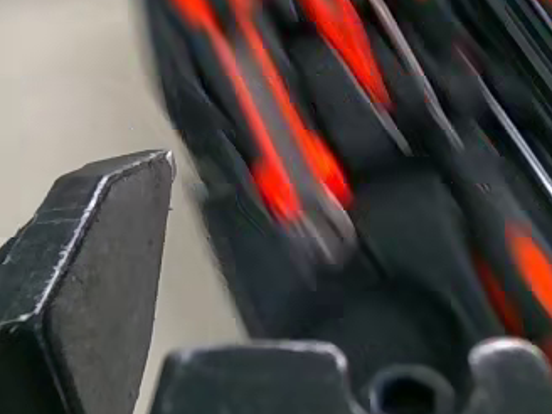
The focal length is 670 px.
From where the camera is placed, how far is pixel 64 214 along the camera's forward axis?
2.91 inches

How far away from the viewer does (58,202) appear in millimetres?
77

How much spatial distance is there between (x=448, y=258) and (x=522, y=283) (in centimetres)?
2.4

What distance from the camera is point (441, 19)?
0.260m

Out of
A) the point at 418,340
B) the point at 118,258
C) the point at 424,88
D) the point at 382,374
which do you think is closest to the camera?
the point at 382,374

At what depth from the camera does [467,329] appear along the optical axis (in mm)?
204

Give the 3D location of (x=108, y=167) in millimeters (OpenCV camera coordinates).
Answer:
(-21, -5, 89)

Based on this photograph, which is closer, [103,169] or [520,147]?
[103,169]

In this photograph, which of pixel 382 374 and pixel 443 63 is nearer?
pixel 382 374

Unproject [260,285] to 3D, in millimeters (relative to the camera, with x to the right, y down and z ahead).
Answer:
(-4, 25, 218)

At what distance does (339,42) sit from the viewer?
0.858 feet

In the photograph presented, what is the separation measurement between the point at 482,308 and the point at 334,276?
48mm

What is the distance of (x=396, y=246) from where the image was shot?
0.220m

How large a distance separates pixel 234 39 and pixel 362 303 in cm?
12.1

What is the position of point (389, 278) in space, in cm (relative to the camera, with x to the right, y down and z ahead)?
(3.7, 2.3, 21.5)

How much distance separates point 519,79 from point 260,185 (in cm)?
10.8

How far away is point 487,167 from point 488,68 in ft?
0.151

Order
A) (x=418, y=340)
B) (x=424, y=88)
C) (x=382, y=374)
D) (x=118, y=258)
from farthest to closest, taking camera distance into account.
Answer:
(x=424, y=88), (x=418, y=340), (x=118, y=258), (x=382, y=374)

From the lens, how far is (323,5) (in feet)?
0.888

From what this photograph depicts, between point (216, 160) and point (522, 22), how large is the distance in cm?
13.8

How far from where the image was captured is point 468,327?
205 mm

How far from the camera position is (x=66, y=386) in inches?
2.57

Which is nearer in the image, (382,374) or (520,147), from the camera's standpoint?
(382,374)
